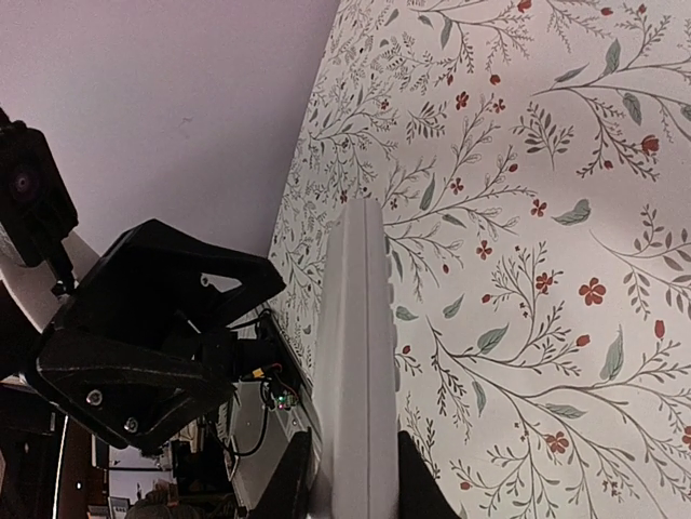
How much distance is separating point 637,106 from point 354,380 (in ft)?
0.73

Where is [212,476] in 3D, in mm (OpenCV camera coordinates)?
(-1443, 2326, 3287)

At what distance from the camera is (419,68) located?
1.147 feet

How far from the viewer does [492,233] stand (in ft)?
0.84

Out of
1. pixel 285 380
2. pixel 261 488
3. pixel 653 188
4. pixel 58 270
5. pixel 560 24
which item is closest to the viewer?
pixel 58 270

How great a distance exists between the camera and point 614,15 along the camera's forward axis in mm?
164

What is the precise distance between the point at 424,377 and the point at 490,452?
0.296ft

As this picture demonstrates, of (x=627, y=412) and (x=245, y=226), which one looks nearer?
(x=627, y=412)

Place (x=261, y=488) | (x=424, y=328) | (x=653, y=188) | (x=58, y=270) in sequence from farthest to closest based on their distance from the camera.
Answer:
(x=261, y=488), (x=424, y=328), (x=653, y=188), (x=58, y=270)

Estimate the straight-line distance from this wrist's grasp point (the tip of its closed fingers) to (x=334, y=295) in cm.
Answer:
4.4

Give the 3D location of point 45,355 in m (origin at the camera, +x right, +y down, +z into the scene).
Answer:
(-0.114, 0.037, 0.104)

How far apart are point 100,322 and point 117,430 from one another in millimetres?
48

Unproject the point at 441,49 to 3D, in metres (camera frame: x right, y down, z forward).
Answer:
(0.094, -0.209, 0.322)

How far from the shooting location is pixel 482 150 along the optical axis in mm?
272

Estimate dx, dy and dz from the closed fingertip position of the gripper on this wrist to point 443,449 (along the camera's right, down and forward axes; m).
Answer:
(0.077, 0.104, 0.174)

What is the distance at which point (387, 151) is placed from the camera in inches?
15.27

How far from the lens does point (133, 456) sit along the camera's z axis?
3127 mm

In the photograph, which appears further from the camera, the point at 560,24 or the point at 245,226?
the point at 245,226

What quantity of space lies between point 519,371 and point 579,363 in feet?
0.15

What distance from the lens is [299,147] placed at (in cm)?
62.7

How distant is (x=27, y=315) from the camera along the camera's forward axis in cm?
12.4

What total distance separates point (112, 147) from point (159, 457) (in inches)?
150.53

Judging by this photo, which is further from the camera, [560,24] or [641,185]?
[560,24]

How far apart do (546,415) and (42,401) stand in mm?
1072

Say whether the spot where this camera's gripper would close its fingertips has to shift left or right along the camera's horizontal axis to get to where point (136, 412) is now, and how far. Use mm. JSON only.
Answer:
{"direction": "left", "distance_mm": 89}

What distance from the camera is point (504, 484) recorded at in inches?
8.26

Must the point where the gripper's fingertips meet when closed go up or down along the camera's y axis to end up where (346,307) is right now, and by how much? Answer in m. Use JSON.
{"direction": "up", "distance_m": 0.040}
